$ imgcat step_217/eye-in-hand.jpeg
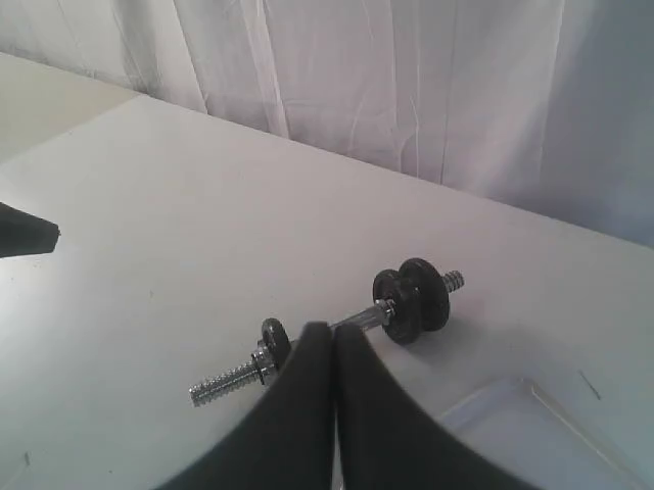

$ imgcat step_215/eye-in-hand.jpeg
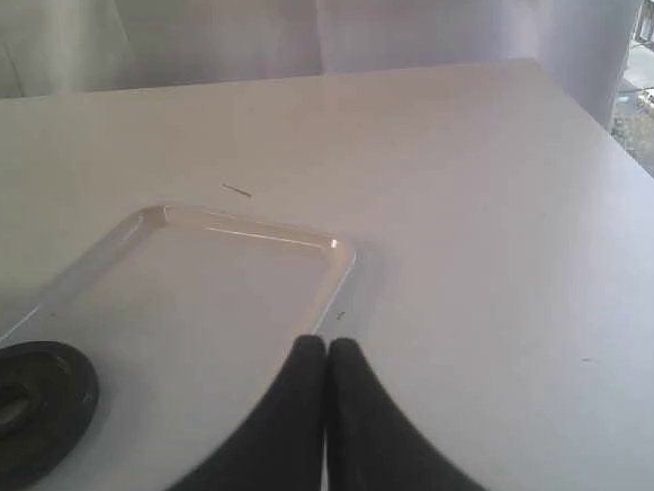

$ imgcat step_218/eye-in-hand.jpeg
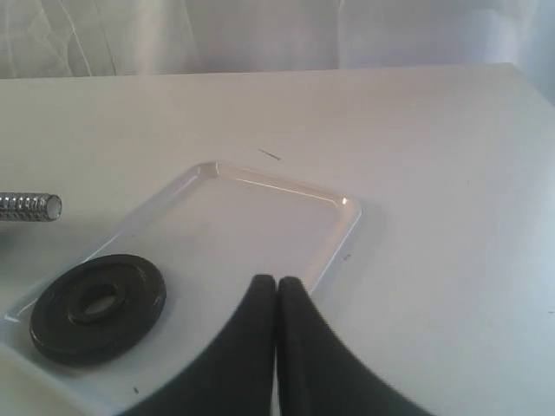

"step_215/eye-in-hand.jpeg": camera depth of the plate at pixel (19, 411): 315 mm
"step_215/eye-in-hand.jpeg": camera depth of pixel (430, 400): 297 mm
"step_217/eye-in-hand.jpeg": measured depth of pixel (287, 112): 1004 mm
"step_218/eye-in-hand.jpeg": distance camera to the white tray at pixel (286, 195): 421 mm
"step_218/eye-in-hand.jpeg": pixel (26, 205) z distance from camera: 341 mm
